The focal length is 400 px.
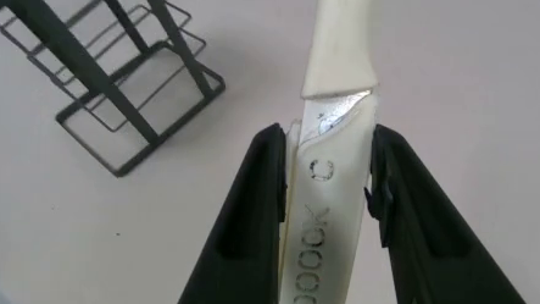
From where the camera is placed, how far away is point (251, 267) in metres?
0.075

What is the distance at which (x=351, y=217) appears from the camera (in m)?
0.119

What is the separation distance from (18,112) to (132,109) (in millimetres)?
199

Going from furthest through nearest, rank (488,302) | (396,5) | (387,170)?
(396,5), (387,170), (488,302)

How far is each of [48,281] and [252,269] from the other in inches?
14.15

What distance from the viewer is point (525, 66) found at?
0.405 meters

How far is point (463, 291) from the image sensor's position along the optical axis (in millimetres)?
68

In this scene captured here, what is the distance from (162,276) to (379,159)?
11.46 inches

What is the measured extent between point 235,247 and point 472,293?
0.045 meters

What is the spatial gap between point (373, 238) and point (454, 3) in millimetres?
317

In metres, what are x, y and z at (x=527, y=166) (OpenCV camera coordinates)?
(0.239, 0.014, 0.351)

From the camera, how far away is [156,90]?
45.2 cm

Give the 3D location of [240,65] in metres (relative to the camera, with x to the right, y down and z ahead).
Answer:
(-0.033, -0.099, 0.460)

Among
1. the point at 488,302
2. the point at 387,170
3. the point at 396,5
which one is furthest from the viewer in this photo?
the point at 396,5

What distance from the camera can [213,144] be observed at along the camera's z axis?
41.0 cm

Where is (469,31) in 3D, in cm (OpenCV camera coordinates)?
(23.1, -14.0, 43.9)

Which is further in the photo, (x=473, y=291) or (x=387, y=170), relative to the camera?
(x=387, y=170)

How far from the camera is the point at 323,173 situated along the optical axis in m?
0.115

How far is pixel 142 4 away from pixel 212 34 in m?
0.123

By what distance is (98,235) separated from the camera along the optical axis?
1.246 feet

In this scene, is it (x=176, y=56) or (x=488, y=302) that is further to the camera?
(x=176, y=56)

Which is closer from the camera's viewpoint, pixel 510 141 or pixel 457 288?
pixel 457 288

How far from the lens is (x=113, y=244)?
0.373 metres
